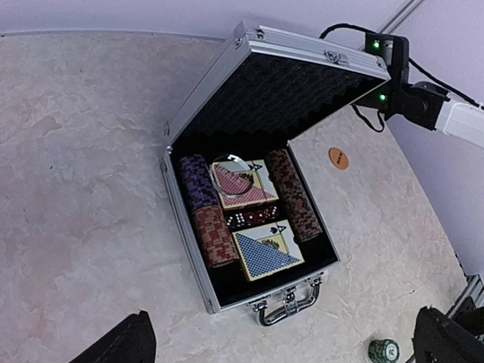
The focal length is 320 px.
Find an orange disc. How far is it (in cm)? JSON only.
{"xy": [338, 158], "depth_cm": 61.8}
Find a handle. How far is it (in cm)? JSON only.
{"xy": [292, 306], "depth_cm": 38.9}
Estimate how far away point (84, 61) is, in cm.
40.4
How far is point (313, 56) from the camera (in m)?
0.268
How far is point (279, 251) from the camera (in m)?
0.405
